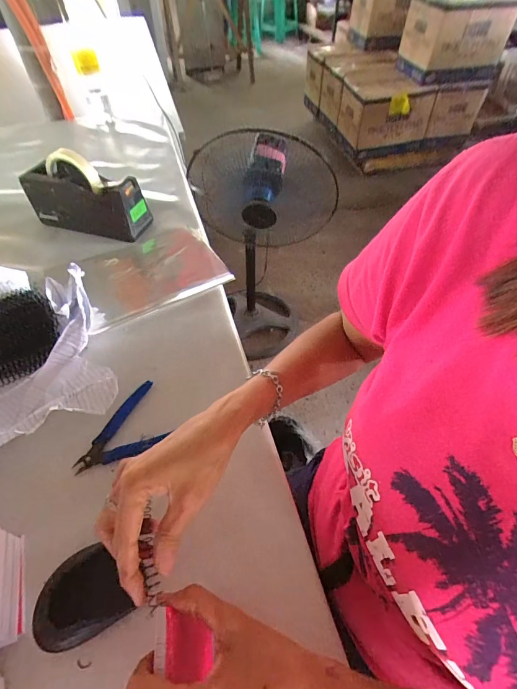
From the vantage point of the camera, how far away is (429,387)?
0.23 meters

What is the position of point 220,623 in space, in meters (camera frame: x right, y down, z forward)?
(-0.027, 0.194, 0.252)

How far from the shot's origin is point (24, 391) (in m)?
0.43

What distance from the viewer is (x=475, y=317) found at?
0.21m

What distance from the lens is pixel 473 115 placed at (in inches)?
70.10

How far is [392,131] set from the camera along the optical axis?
1.77m

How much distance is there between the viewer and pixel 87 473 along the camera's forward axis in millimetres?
384

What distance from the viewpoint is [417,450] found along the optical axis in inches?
9.55

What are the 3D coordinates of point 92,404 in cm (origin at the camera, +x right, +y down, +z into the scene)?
(-18.9, 6.9, 41.1)

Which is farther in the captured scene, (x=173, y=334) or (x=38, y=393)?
(x=173, y=334)

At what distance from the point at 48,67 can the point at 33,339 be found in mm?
789

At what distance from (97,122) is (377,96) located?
56.93 inches

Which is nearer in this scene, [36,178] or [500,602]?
[500,602]

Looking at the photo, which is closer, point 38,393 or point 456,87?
point 38,393

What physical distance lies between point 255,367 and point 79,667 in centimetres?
113.4

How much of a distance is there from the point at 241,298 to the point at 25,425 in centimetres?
128.2

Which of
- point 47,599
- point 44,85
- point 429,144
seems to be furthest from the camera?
point 429,144

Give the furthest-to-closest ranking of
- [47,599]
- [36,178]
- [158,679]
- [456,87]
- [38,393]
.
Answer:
[456,87] > [36,178] > [38,393] > [47,599] > [158,679]

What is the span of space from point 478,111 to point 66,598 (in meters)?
2.36

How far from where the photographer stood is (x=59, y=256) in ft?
2.00

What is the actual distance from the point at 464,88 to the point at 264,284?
4.237 ft

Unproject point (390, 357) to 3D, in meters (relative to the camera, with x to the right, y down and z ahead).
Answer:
(0.098, 0.010, 0.269)

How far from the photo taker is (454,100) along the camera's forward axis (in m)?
1.69
